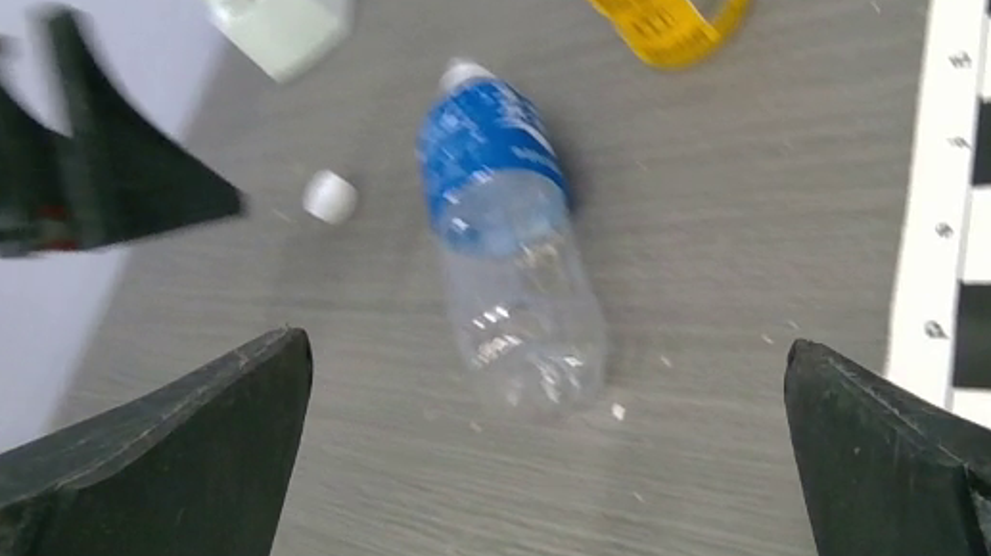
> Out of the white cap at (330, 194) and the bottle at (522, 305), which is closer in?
The bottle
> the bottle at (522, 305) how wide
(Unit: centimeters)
6.3 cm
